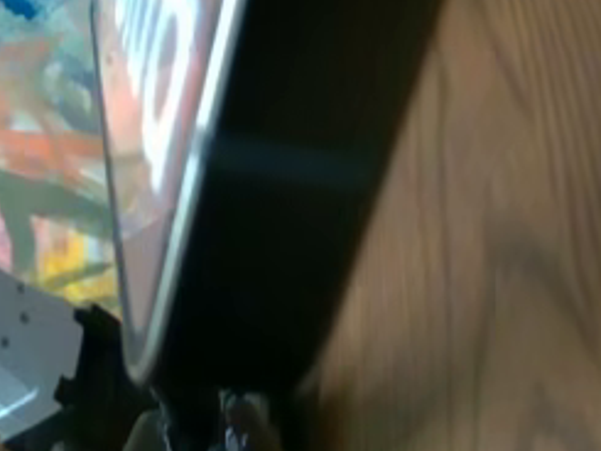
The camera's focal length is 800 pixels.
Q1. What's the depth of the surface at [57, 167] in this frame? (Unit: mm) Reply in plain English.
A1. Approximately 1082 mm.

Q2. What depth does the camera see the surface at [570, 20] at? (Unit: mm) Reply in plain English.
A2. Looks like 438 mm.

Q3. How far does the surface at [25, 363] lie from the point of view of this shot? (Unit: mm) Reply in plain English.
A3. 376 mm.

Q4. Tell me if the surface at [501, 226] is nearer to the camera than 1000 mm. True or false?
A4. True.

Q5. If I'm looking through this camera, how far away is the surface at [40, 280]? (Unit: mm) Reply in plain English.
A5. Approximately 1262 mm.

